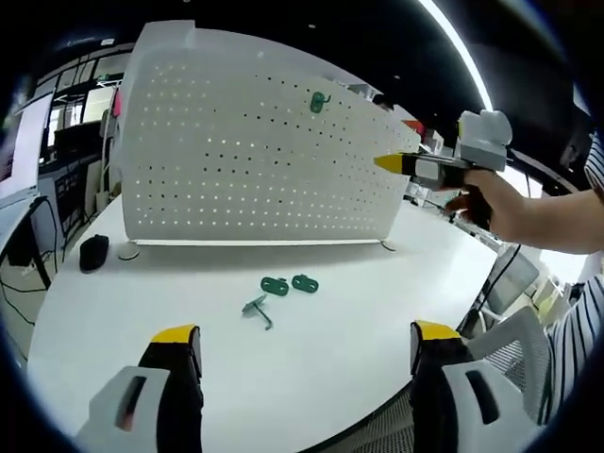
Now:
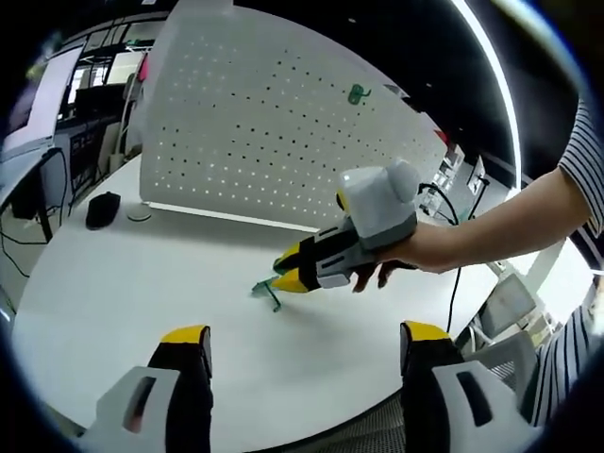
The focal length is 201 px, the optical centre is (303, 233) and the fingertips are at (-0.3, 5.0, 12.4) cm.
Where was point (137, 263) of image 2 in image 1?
[131, 300]
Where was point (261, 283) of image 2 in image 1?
[250, 304]
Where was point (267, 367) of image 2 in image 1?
[265, 381]
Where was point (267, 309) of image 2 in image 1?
[259, 327]
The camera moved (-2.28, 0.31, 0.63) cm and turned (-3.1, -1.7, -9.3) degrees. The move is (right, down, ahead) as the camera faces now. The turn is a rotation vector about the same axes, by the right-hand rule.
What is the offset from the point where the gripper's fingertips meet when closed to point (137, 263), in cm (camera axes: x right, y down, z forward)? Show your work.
Match in image 1: (131, 300)
Lens distortion: too large to triangulate
Depth by eye ≈ 19.8 cm
Right of the camera ≈ -22.4 cm
Down from the camera ≈ 4.1 cm
Offset = (right, down, depth) - fingertips = (-22.4, 4.1, 19.8) - (-0.3, 5.0, 12.4) = (-22.1, -0.9, 7.4) cm
Would closing now pinch that exact spot? no
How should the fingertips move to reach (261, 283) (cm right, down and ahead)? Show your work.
Match in image 1: (250, 304)
Lens distortion: too large to triangulate
Depth by eye ≈ 25.7 cm
Right of the camera ≈ -5.6 cm
Down from the camera ≈ 6.7 cm
Offset = (right, down, depth) - fingertips = (-5.6, 6.7, 25.7) - (-0.3, 5.0, 12.4) = (-5.3, 1.7, 13.3) cm
Would closing now pinch that exact spot? no
